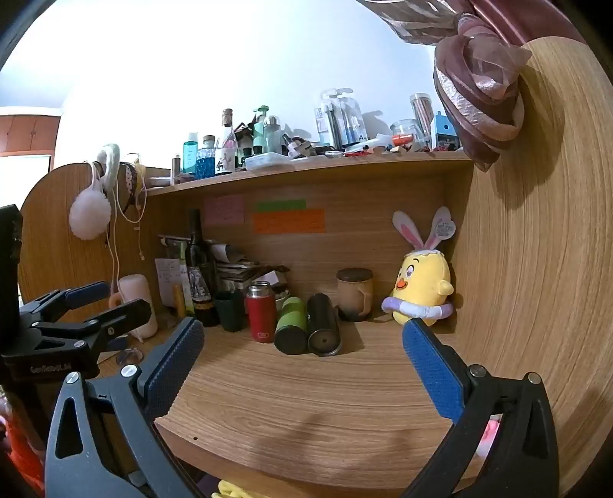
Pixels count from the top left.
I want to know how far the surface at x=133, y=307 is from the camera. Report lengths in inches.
5.1 in
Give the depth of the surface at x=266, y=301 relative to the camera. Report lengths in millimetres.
473 mm
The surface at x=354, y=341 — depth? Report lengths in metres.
0.475 m
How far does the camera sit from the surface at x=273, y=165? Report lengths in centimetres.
40.2 cm
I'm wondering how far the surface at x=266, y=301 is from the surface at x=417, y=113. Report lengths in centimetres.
55.9 cm
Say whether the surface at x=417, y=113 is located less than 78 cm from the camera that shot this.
Yes
